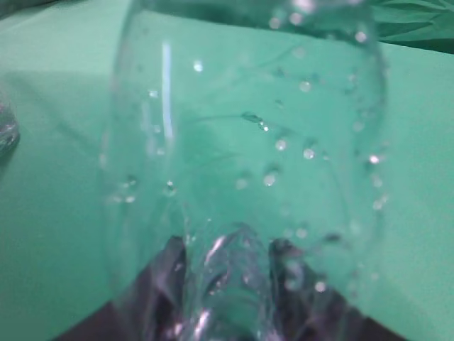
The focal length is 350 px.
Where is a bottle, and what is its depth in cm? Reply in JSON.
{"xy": [248, 116], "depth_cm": 31.0}
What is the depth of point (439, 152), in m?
0.24
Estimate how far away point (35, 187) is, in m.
0.26
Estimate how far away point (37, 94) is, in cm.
39.1
